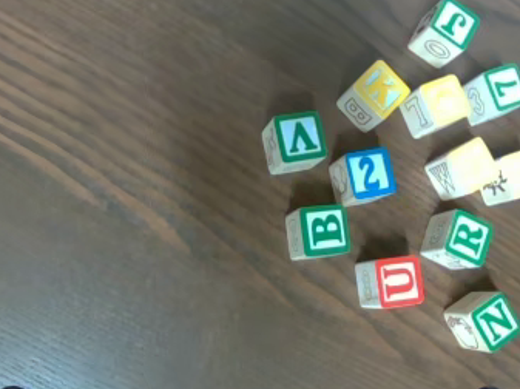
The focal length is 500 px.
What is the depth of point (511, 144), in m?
0.374
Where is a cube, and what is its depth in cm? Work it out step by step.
Position in the image: (446, 30)
Opposite edges: (422, 18), (464, 47)
Span in pixels = √((464 − 422)² + (47 − 18)²) = 51 px
Actual span ≈ 3.6 cm
Distance = focal length × actual span ÷ span in pixels = 500 × 3.6 ÷ 51 = 35.3 cm
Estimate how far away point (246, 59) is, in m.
0.339
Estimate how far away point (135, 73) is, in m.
0.322
